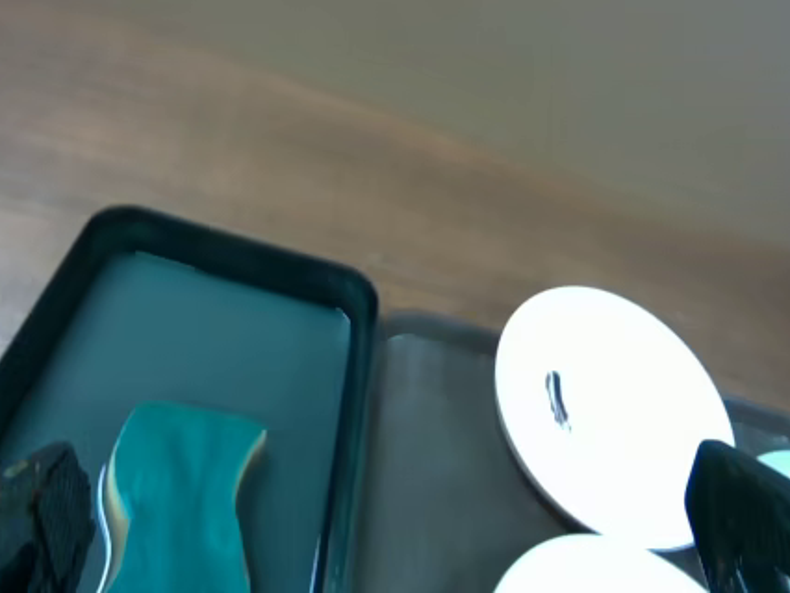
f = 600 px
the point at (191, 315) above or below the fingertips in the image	above
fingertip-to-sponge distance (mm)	233
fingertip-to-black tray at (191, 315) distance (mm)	316
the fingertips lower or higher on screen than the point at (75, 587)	higher
